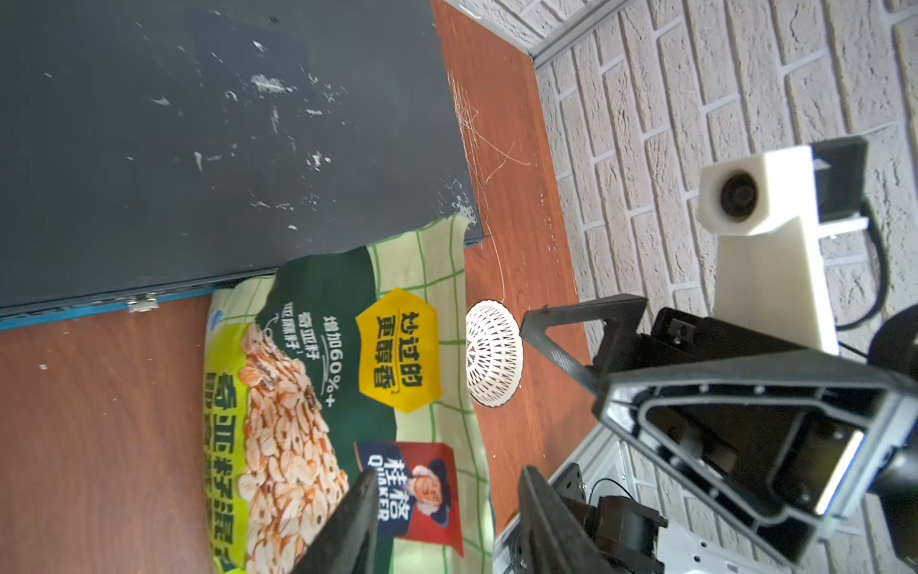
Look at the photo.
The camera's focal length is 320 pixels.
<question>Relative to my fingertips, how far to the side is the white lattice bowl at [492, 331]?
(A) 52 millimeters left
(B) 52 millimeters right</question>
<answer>B</answer>
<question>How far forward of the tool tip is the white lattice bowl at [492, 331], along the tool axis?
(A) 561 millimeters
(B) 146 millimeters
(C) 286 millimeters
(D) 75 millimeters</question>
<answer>C</answer>
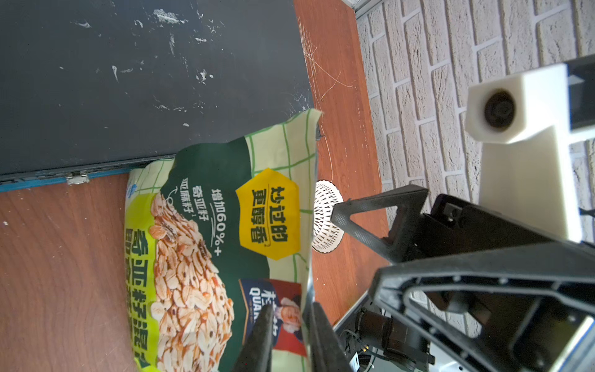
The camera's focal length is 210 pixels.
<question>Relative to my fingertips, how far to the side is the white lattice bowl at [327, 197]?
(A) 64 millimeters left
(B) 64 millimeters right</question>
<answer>B</answer>
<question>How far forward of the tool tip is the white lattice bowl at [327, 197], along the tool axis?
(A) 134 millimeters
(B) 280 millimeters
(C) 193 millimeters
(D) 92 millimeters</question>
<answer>B</answer>
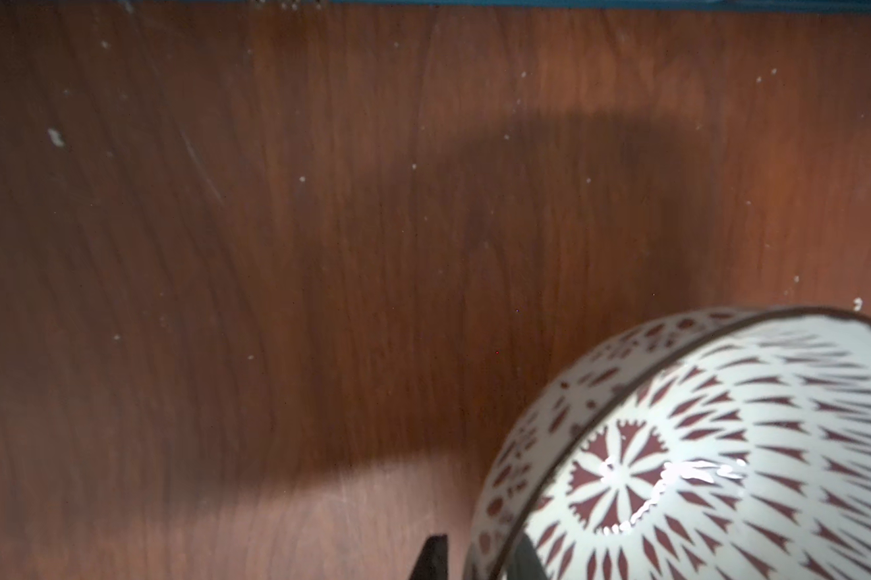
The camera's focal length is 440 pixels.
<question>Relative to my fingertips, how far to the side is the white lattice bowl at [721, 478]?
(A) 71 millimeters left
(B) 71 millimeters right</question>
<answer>B</answer>
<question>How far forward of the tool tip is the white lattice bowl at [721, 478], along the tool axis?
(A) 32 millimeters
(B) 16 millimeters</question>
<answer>A</answer>
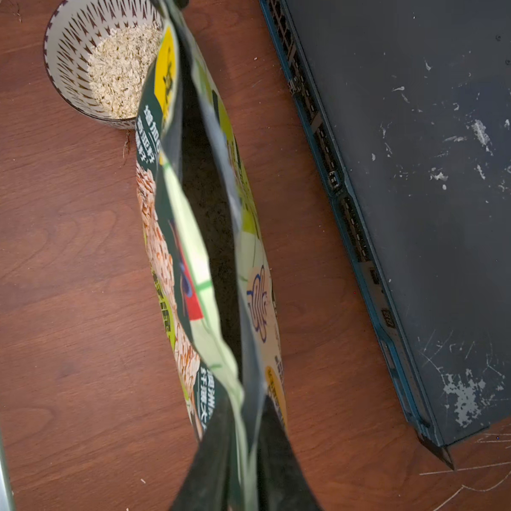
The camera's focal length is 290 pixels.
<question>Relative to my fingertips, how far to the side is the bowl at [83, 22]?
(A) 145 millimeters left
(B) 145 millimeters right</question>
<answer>A</answer>
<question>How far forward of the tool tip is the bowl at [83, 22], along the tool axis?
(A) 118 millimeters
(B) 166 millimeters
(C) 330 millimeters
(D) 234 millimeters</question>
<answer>D</answer>
